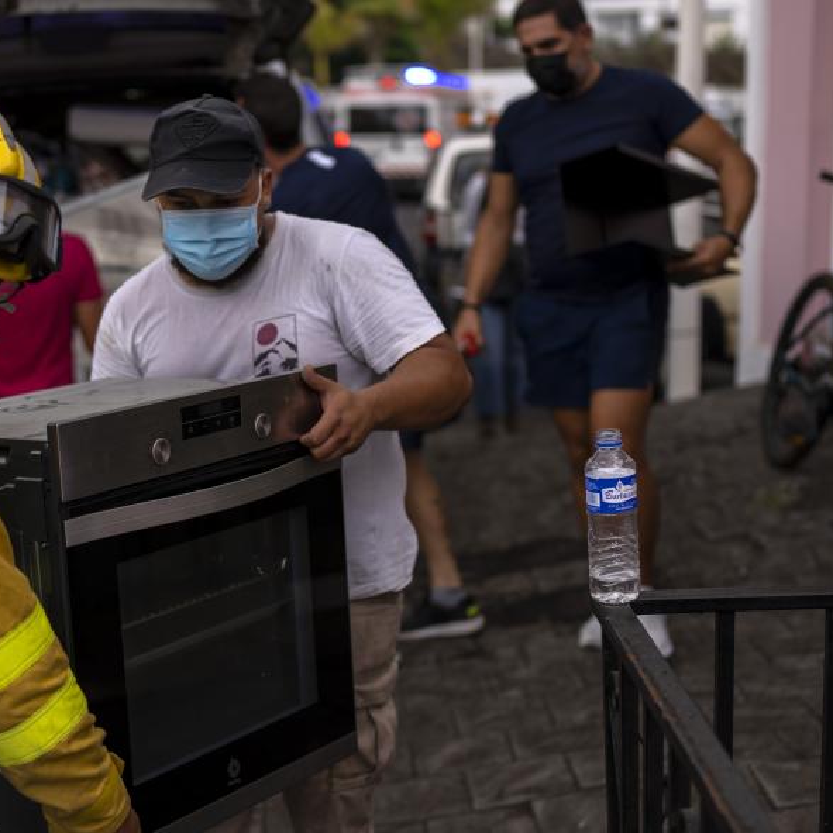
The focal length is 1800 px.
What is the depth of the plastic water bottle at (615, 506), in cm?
331.6
